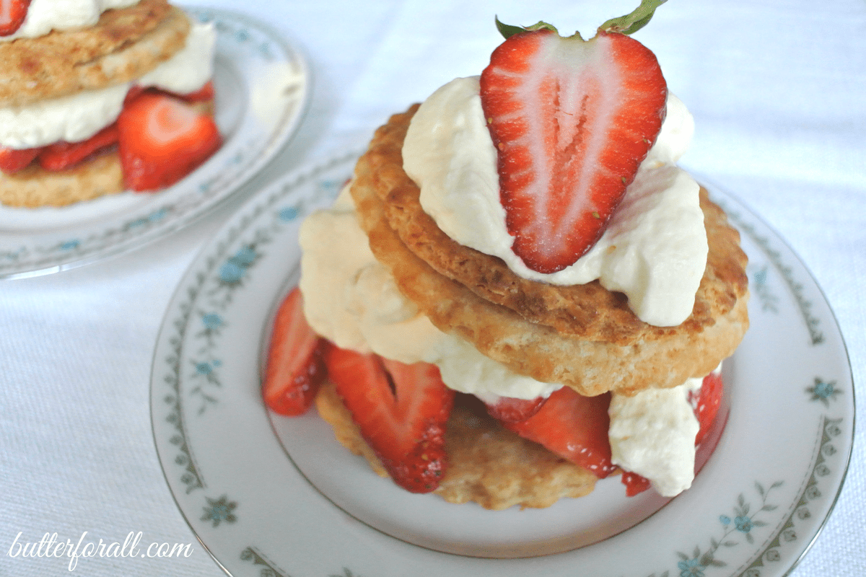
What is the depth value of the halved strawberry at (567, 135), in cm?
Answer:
Around 15.9 cm
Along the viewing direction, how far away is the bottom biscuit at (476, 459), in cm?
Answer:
Around 19.2 cm
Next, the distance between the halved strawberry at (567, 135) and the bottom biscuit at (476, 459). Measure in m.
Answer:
Around 0.079 m
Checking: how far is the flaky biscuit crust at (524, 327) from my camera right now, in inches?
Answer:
Around 6.4 in
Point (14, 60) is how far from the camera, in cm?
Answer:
Around 25.0 cm
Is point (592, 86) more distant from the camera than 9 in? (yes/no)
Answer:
No
